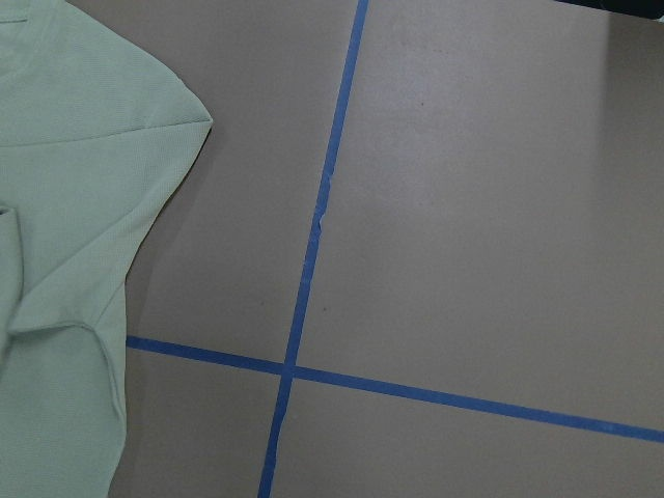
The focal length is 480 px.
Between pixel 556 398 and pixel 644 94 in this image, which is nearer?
pixel 556 398

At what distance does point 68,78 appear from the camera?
0.447 m

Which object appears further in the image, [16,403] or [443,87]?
[443,87]

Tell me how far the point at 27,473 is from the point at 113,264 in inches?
7.15

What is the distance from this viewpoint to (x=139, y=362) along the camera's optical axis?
0.407m

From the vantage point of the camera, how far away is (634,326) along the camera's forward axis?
0.431 m

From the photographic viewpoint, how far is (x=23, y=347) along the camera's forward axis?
405 mm

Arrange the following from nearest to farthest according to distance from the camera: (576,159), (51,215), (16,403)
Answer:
(16,403) < (51,215) < (576,159)

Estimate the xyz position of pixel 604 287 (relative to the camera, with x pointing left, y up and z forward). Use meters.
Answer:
(-0.246, -0.037, 0.436)

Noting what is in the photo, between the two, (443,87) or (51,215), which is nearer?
(51,215)

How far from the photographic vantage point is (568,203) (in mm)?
448

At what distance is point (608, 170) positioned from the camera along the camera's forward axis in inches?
17.91

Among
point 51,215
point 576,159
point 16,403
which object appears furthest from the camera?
point 576,159

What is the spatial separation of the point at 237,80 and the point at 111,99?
11.7cm

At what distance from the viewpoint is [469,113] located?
459 millimetres

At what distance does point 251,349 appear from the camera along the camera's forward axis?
41.3cm

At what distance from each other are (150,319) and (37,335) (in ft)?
0.312

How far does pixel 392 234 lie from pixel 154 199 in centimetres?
21.7

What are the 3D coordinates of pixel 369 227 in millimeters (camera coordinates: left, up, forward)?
(-33, 18, 436)

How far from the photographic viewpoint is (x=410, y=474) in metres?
0.401

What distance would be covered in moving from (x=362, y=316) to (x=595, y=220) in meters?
0.235

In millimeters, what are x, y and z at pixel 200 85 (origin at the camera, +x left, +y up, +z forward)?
(125, 153, 453)

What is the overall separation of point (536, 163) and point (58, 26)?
47.2 centimetres
